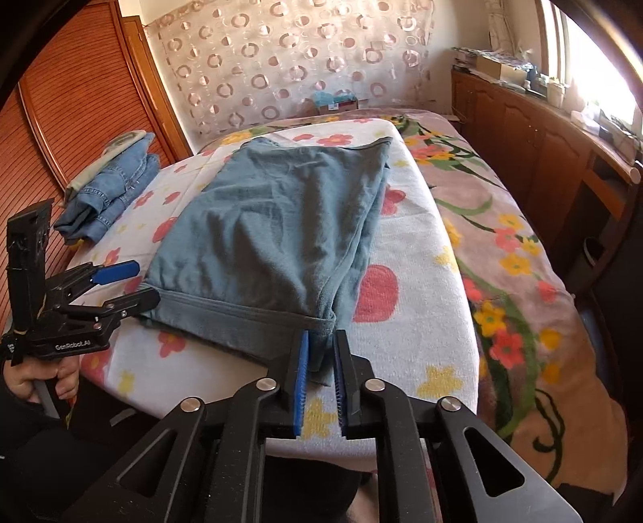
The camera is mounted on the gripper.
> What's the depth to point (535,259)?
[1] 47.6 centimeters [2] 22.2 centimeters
1
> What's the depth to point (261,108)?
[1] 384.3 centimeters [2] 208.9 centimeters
2
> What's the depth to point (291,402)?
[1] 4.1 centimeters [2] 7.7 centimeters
2
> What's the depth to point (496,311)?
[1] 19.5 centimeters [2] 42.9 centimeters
2
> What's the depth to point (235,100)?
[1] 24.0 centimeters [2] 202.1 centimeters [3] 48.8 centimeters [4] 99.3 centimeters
2
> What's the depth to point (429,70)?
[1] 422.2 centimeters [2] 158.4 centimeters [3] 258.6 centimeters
2
